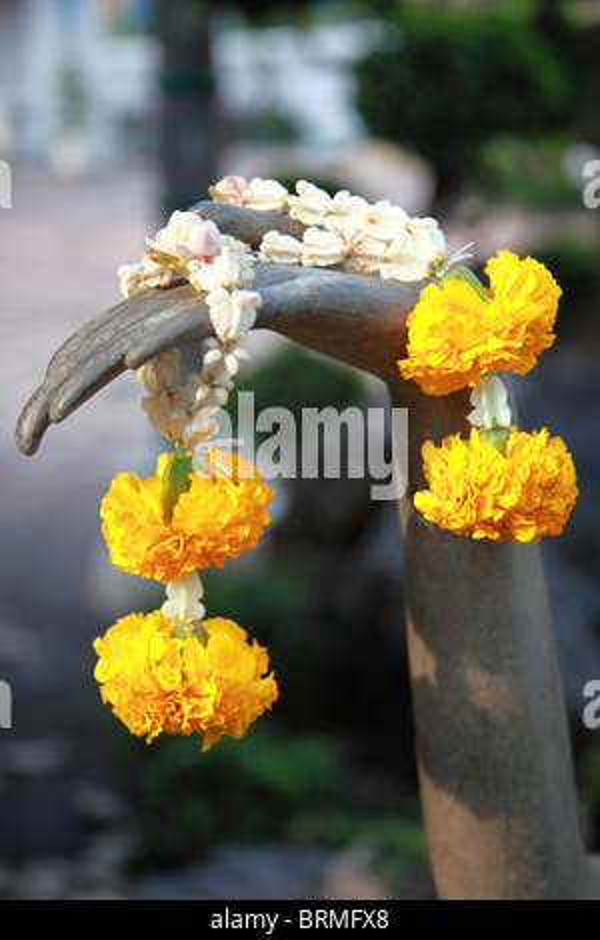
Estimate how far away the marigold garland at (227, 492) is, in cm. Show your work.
Edge pixels: (234, 175), (234, 738)
Actual span: about 17.8 cm
Span in pixels = 738 - 175 = 563 px
Focal length: about 1690 px
Depth = focal length * actual span / span in pixels = 1690 * 17.8 / 563 = 53.4 cm
